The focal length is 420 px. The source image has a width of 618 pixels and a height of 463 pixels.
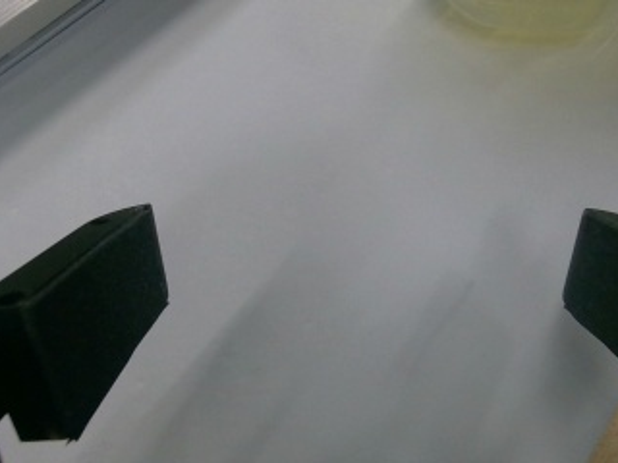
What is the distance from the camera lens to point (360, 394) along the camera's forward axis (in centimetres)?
10.9

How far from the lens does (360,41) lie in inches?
6.52

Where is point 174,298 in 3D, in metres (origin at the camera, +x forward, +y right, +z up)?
(0.130, -0.040, -0.020)

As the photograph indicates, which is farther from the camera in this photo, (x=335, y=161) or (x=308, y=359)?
(x=335, y=161)

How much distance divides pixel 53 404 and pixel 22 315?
0.57 inches

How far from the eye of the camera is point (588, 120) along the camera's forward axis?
0.134m

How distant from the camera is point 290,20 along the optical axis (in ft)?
0.580

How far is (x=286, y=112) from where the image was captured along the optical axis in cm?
15.6

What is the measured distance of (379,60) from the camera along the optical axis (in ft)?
0.523

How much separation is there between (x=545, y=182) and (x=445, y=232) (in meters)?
0.037

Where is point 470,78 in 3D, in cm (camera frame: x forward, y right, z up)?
(14.9, 5.9, 5.6)

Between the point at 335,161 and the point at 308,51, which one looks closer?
the point at 335,161

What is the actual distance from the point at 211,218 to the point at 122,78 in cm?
8.3

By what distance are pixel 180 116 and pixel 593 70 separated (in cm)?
15.2

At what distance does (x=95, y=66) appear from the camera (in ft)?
0.601

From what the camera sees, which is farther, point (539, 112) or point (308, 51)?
point (308, 51)

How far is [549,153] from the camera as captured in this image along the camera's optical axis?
0.430 feet

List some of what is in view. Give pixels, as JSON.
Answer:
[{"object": "bowl", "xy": [524, 16]}]
